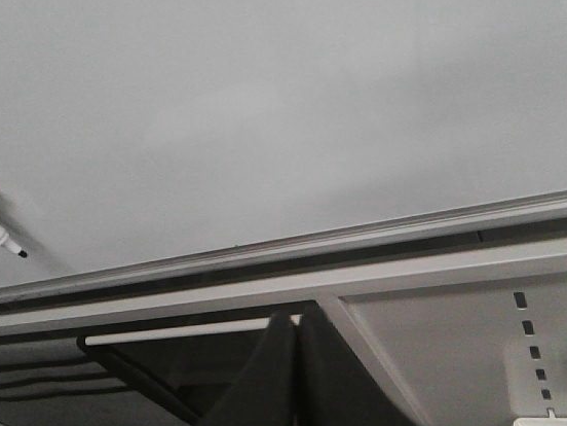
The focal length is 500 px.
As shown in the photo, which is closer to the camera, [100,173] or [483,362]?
[100,173]

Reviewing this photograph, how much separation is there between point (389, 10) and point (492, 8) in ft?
0.150

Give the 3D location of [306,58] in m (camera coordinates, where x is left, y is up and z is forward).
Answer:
(-0.012, 0.079, 0.258)

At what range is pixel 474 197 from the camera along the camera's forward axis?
1.009ft

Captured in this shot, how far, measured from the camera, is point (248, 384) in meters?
0.081

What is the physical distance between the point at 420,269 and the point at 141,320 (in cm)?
29.6

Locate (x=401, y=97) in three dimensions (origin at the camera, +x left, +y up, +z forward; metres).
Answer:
(-0.063, 0.061, 0.266)

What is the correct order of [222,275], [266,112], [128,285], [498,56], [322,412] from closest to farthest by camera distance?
[322,412], [498,56], [266,112], [222,275], [128,285]

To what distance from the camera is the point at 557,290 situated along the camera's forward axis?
0.367 meters

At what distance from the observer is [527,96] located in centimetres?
25.3

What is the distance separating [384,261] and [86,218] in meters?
0.226

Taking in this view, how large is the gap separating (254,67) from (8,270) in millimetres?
333

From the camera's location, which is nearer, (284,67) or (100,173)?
(284,67)

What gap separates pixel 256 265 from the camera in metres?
0.415

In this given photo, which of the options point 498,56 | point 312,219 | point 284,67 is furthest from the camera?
point 312,219

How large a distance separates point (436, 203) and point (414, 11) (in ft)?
0.411

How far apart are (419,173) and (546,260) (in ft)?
0.369

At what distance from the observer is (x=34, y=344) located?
592 millimetres

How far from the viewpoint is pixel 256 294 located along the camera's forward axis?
418 mm

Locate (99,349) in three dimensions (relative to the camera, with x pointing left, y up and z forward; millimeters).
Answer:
(209, -154, 584)

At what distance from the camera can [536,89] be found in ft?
0.818

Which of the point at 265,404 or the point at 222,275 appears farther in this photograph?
the point at 222,275

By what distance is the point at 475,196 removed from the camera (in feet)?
1.006
